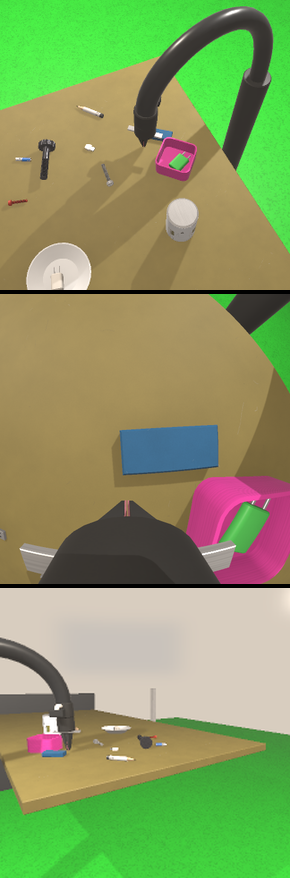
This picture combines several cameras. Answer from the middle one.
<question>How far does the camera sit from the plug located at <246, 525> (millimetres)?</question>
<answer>That's 125 millimetres.</answer>
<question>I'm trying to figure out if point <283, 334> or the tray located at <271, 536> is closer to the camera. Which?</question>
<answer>Pretty sure it's the tray located at <271, 536>.</answer>
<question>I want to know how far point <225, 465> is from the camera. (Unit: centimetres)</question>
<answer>I'd say 13.9 centimetres.</answer>
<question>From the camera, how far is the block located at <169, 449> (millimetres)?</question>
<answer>119 millimetres.</answer>
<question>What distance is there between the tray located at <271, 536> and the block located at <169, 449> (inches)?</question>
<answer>About 5.8 inches, straight-line.</answer>
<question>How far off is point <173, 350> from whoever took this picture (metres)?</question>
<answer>The depth is 0.133 metres.</answer>
